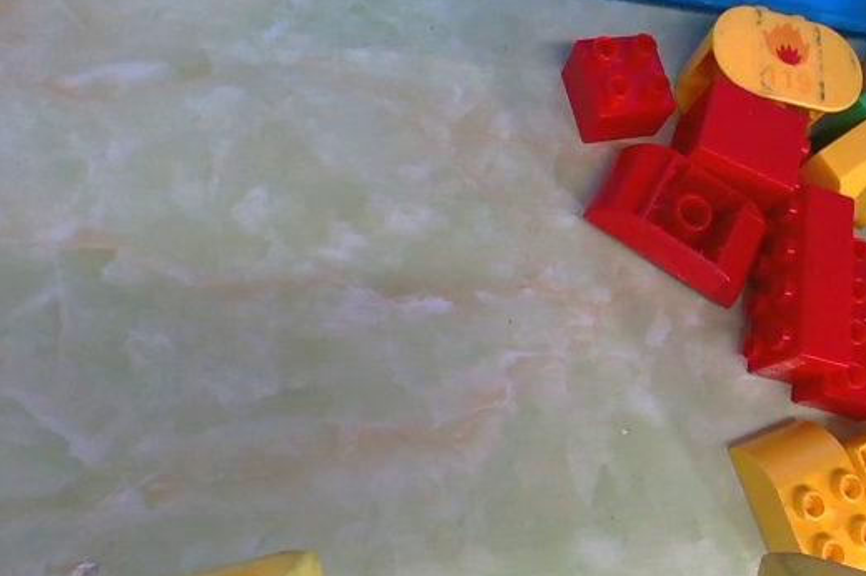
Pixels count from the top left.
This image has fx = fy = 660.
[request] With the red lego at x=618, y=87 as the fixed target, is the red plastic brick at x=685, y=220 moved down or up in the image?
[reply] up
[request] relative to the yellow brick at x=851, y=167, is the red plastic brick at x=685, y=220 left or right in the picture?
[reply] left
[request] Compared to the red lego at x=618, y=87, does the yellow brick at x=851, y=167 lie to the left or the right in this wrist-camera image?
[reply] right
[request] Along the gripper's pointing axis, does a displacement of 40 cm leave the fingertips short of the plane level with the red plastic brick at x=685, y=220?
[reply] no
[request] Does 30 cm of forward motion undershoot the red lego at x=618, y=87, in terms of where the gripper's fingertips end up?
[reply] no
